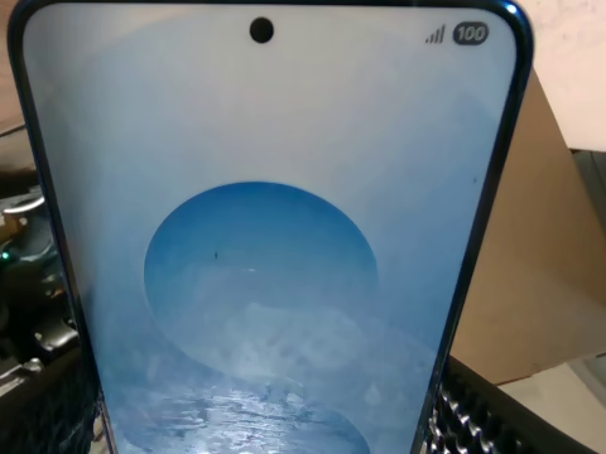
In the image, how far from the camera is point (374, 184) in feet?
0.23

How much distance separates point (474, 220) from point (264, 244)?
3.7 cm

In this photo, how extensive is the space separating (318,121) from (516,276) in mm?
913

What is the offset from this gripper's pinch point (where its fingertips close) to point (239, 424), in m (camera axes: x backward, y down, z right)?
(0.004, 0.011, -0.005)

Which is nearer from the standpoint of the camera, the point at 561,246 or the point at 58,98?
the point at 58,98

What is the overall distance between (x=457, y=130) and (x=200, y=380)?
0.07 meters

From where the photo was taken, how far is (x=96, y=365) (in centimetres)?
8.4

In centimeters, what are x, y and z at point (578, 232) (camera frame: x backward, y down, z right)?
(-83.4, 1.1, 52.8)

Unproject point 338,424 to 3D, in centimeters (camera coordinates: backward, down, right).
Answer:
(-9.2, 4.4, 0.8)

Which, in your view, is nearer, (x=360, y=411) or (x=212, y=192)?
(x=212, y=192)

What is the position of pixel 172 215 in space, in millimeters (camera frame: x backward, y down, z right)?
(-70, -2, -23)

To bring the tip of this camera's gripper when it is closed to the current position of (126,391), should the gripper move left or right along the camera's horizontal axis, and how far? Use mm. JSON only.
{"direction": "left", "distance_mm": 29}

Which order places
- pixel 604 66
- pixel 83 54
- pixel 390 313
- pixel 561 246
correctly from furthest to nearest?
1. pixel 561 246
2. pixel 604 66
3. pixel 390 313
4. pixel 83 54

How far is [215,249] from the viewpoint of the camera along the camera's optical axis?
7.4 centimetres

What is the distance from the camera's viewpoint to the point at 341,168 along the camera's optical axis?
2.70 inches

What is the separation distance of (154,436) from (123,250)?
48mm

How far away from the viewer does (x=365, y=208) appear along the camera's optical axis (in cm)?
7.2

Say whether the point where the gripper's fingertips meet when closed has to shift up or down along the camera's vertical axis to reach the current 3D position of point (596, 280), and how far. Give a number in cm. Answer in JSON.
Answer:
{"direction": "down", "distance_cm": 7.1}

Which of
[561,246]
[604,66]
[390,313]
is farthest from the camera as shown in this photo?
[561,246]

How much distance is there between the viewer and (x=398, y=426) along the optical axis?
9.4 cm

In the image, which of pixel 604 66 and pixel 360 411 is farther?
pixel 604 66

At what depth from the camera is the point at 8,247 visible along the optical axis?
0.42 metres

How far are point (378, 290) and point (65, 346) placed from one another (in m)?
0.43

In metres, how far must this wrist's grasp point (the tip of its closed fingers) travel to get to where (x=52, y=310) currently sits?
0.40

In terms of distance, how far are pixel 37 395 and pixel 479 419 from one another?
0.252ft

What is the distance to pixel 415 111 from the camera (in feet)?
0.21

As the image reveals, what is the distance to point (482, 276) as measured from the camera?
87.7 cm
